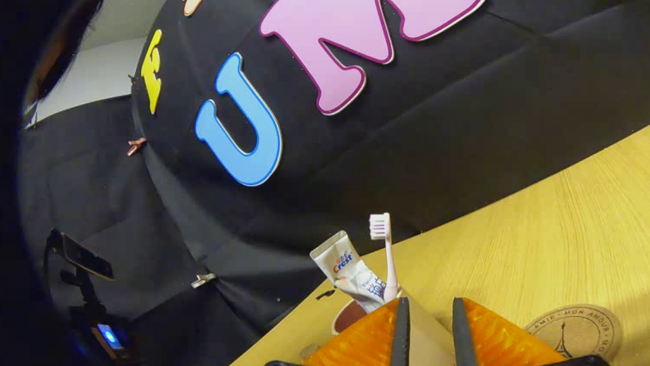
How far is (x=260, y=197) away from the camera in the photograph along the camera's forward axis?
0.729m

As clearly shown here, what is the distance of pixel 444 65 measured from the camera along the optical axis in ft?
1.140

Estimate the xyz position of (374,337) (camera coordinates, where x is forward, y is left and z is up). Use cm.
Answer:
(10.2, -1.6, -7.6)

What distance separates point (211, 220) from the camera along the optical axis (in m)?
0.928

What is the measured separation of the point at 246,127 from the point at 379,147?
333mm

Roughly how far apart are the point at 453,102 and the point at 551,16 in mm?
225

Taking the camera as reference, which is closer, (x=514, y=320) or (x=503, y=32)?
(x=514, y=320)

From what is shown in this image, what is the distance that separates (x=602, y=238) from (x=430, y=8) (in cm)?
41.7

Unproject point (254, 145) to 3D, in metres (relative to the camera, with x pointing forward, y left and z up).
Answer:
(0.640, 0.171, 0.095)

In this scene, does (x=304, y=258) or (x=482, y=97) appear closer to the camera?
(x=482, y=97)

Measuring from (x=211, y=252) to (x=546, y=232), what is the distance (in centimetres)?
104.2

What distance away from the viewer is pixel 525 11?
23.7 cm

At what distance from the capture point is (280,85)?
521mm

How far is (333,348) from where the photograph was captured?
96 mm

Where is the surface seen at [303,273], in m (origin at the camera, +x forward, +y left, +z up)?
(0.813, 0.083, -0.310)

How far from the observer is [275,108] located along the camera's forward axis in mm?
554

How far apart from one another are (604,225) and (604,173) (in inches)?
5.23

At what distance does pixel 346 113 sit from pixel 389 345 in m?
0.440

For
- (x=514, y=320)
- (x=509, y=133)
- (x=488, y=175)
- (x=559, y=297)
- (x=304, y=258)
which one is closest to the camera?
(x=559, y=297)

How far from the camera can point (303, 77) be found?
0.483 metres

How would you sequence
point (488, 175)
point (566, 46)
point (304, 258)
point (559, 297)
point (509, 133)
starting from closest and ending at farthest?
point (559, 297)
point (566, 46)
point (509, 133)
point (488, 175)
point (304, 258)

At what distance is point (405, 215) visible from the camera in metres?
0.553
